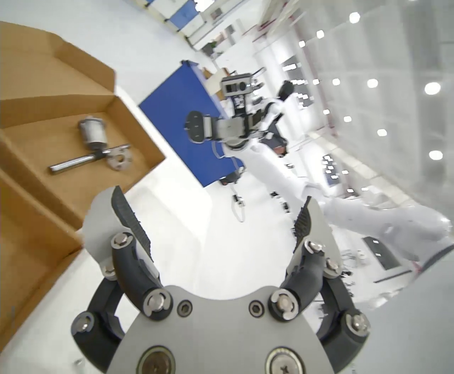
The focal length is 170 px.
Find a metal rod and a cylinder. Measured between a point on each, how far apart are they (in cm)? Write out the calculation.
Metal rod: at (82, 160), depth ≈ 33.5 cm
Cylinder: at (92, 128), depth ≈ 35.5 cm
Offset across the image ≈ 7.4 cm
Depth offset = 35.5 − 33.5 = 2.0 cm
Distance = √(offset across the image² + depth offset²) = √(7.4² + 2.0²) = 7.7 cm
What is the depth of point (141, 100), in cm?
183.1
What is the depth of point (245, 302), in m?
0.060
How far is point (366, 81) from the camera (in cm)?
432.7
